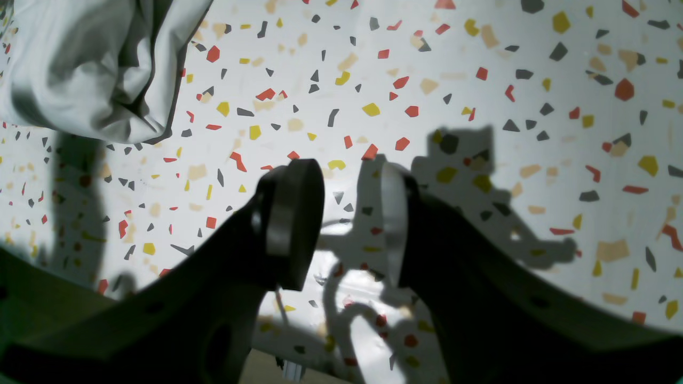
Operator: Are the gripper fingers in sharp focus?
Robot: No, the gripper fingers look blurry while the speckled surface is sharper.
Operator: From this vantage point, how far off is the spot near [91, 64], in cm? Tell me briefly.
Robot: 23.8 cm.
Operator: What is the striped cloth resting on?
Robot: The cloth is plain grey rather than striped, and it rests on a white surface with colorful speckles.
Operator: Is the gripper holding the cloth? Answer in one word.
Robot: No
